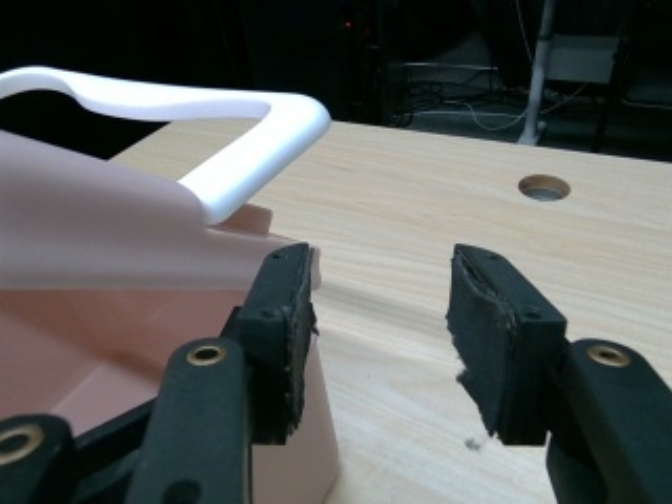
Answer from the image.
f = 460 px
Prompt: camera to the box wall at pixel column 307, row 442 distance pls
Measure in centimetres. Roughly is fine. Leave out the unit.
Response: 22

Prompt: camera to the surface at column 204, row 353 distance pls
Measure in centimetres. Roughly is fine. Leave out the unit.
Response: 7

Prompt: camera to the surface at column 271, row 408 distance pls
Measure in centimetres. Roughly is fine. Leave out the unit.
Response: 8

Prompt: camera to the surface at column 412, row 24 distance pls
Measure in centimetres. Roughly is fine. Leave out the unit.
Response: 214

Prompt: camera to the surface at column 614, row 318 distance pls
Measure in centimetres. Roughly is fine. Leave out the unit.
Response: 33

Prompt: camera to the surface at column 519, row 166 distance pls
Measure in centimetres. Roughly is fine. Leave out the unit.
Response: 49

